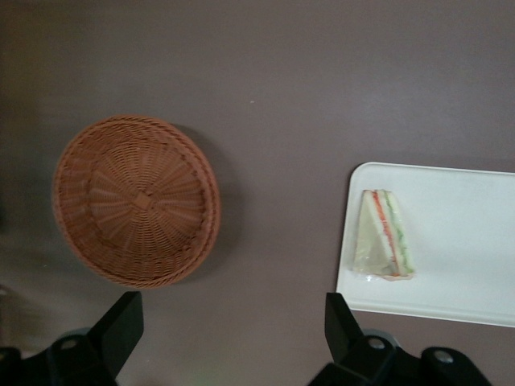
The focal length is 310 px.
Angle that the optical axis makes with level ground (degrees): 79°
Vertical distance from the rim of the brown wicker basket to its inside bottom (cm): 4 centimeters
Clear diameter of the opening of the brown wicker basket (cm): 27 centimeters
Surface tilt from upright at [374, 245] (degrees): 73°
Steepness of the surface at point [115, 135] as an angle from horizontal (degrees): 50°
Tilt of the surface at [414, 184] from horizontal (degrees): 0°
